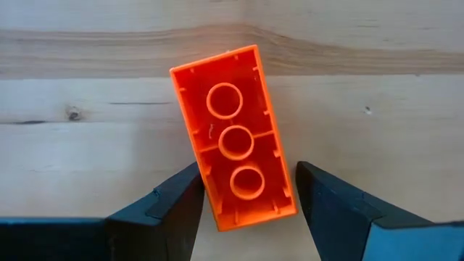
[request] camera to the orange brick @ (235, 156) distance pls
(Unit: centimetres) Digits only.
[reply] 8.8
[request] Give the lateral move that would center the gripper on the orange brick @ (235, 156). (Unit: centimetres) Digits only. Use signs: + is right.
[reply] -0.9
